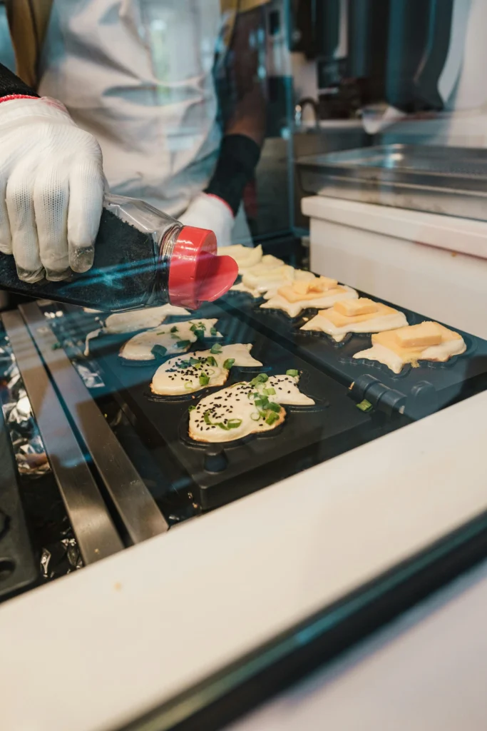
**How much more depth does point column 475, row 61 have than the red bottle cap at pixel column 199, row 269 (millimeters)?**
576 mm

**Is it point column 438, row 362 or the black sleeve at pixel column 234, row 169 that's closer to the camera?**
point column 438, row 362

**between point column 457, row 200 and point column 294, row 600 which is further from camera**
point column 457, row 200

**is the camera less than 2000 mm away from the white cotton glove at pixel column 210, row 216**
yes

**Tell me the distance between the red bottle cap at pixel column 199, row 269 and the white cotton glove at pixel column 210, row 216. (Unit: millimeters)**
303 mm

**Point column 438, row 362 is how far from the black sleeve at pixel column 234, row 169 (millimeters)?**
536 mm

